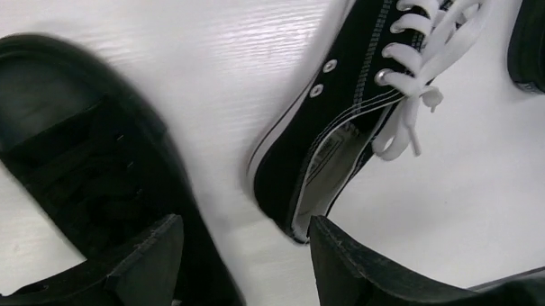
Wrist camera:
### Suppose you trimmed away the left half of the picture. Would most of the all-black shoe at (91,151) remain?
No

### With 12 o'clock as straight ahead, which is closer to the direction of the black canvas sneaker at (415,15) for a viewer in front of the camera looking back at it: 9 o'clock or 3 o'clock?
9 o'clock

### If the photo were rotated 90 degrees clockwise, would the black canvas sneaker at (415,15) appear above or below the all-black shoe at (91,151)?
Below

